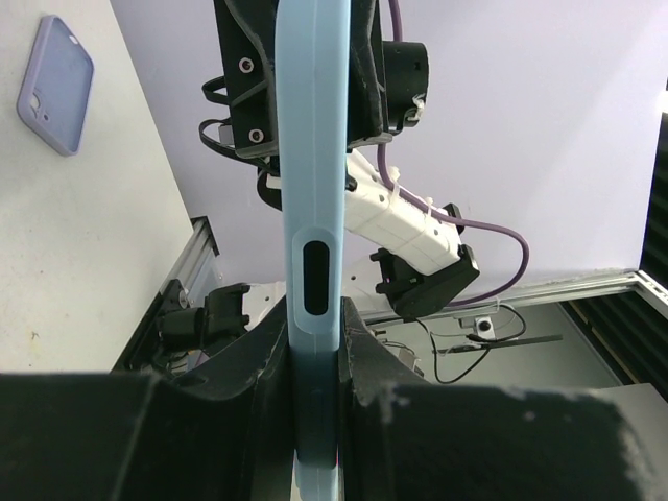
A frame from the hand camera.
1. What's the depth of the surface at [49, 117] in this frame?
42.9 cm
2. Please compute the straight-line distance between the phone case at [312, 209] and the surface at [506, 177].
85.1 cm
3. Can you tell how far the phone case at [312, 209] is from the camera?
7.2 cm
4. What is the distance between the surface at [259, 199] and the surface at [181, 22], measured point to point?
33.2 cm
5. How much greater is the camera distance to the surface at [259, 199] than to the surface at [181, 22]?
16.7 cm
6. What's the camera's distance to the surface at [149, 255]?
61.1 cm
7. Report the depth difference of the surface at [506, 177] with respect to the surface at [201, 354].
16.3 cm
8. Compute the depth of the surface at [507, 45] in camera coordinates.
71.2 cm
